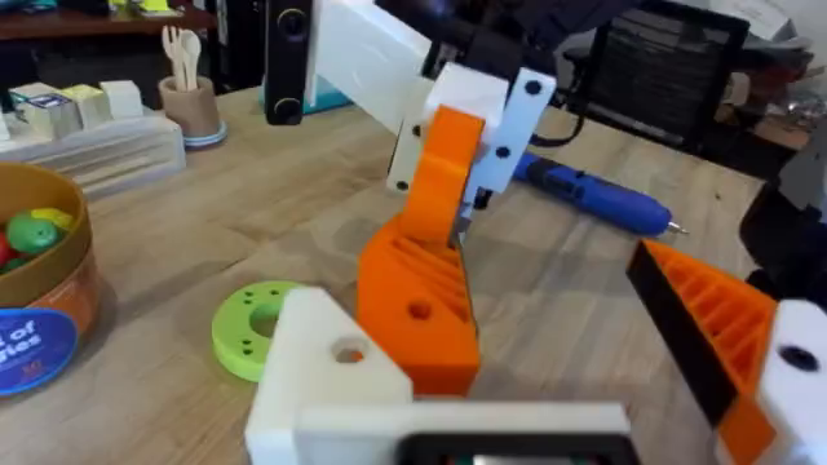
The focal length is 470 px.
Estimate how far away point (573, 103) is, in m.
1.807
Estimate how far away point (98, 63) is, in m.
2.786
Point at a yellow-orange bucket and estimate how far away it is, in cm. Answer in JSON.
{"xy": [31, 322], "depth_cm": 26.1}
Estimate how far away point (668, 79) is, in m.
1.555
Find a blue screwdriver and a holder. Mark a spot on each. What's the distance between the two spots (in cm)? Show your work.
Blue screwdriver: at (595, 200), depth ~ 57.7 cm
Holder: at (233, 333), depth ~ 33.2 cm
Difference across the image ~ 36.9 cm
Depth difference = 57.7 - 33.2 = 24.5 cm
Distance = sqrt(difference across the image**2 + depth difference**2) = sqrt(36.9**2 + 24.5**2) = 44.3 cm
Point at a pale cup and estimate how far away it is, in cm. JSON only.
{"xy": [194, 110], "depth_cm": 54.6}
